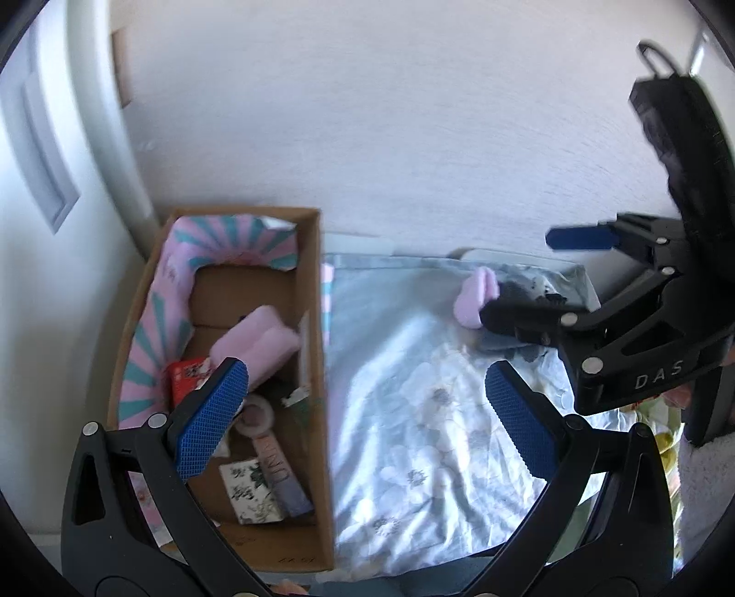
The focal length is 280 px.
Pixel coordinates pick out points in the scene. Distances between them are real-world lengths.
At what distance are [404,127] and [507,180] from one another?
13.7cm

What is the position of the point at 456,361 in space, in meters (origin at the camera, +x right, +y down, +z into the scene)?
(0.104, 0.082, 0.312)

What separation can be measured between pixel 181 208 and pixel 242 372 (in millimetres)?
251

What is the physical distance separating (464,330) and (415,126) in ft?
0.806

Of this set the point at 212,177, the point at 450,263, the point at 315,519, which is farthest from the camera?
the point at 450,263

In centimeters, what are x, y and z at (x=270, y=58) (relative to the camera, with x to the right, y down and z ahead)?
(-7.9, -19.0, 16.4)

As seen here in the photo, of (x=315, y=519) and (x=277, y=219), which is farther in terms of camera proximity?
(x=277, y=219)

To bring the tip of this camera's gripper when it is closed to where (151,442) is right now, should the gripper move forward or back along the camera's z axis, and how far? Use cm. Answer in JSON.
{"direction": "back", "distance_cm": 7.8}

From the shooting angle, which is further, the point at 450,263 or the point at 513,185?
the point at 450,263

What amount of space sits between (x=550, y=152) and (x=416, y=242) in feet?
0.687

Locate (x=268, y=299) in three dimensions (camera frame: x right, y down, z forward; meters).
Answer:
(-0.111, 0.010, 0.309)

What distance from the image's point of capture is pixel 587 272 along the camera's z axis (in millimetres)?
444

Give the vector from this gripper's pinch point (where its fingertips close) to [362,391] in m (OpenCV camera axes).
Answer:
(-0.004, 0.062, 0.131)

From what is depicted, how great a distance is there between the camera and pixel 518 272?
15.55 inches

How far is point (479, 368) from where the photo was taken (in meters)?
0.312

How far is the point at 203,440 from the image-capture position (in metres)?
0.068

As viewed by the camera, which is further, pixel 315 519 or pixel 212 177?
pixel 212 177

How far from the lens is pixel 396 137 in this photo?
9.72 inches

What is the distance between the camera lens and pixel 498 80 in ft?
0.603

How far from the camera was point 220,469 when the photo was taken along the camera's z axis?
186 mm

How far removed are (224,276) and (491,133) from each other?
1.116 ft

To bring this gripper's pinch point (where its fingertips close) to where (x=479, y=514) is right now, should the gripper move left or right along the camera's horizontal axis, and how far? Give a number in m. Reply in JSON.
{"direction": "right", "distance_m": 0.110}

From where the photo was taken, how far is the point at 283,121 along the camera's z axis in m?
0.223

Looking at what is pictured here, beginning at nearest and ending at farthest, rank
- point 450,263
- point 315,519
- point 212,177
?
point 315,519 < point 212,177 < point 450,263

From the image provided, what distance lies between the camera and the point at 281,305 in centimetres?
30.7

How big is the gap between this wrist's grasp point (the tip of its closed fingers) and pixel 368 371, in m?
0.155

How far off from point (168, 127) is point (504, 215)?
0.400 m
